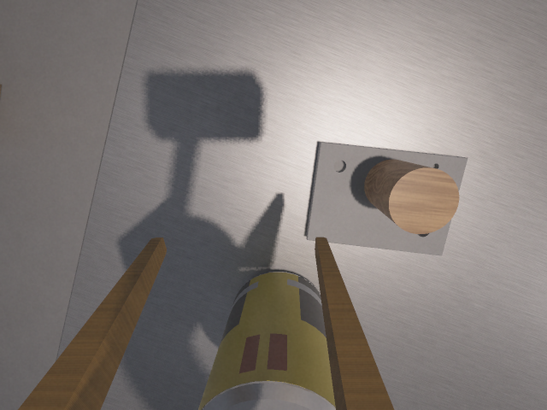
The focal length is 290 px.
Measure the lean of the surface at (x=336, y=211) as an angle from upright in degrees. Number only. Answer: 90
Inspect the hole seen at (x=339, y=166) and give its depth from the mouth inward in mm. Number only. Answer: 5
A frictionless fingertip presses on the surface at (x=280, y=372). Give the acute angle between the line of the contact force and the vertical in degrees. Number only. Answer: 90
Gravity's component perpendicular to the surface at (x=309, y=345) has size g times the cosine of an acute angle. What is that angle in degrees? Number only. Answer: 90
